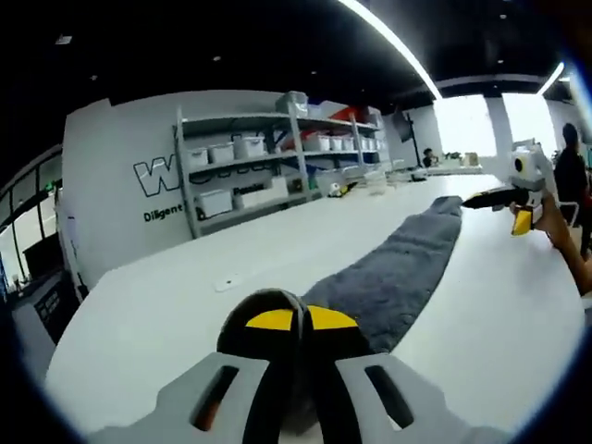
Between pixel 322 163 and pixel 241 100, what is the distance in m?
1.942

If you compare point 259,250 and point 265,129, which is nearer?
point 259,250

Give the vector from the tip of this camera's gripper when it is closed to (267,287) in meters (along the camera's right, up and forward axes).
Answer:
(-0.052, -0.062, 0.196)

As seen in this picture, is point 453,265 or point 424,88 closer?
point 453,265

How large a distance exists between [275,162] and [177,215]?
5.533 ft

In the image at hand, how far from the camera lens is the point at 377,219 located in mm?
575

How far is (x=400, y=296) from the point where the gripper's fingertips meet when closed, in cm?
15.3

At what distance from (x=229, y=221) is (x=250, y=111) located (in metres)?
1.778

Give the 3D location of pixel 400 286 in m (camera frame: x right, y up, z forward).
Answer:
(0.131, -0.085, 0.223)

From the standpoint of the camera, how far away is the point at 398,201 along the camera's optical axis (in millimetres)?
782

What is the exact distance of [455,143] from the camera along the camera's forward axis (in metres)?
3.822

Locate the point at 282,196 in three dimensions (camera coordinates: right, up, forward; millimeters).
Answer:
(-238, 338, 2678)

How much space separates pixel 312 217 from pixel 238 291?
1.748 feet

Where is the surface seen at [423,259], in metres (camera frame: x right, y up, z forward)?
(0.192, -0.060, 0.259)

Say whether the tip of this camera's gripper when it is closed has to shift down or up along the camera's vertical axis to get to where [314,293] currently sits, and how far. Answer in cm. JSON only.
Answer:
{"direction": "down", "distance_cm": 5.0}

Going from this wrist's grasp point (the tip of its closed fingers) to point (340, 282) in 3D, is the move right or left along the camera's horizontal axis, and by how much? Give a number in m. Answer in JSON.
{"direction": "right", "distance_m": 0.062}

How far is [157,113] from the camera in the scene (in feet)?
5.981

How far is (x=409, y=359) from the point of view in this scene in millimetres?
125

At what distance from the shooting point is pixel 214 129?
2257mm

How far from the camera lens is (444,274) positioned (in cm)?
22.8

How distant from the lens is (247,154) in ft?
6.968

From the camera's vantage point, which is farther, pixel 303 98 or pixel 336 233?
pixel 303 98

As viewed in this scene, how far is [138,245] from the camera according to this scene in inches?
71.34

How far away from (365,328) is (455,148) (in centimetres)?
600.2

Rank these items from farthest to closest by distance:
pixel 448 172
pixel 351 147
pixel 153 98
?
pixel 351 147, pixel 448 172, pixel 153 98

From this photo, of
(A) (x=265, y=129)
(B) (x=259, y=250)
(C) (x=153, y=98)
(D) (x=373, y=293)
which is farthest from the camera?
(A) (x=265, y=129)

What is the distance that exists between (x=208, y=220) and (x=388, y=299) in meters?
2.074
